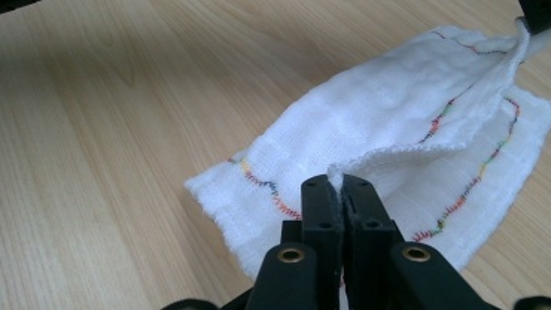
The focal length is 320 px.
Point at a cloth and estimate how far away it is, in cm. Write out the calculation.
Location: (420, 122)
Endpoints: (336, 74), (467, 263)
Span in the image = √((467 − 336)² + (263 − 74)²) = 230 px
True span ≈ 15.4 cm
Depth = focal length × true span / span in the image = 320 × 15.4 / 230 = 21.4 cm
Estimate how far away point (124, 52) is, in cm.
23.8
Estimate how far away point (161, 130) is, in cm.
20.4
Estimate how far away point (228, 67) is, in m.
0.247
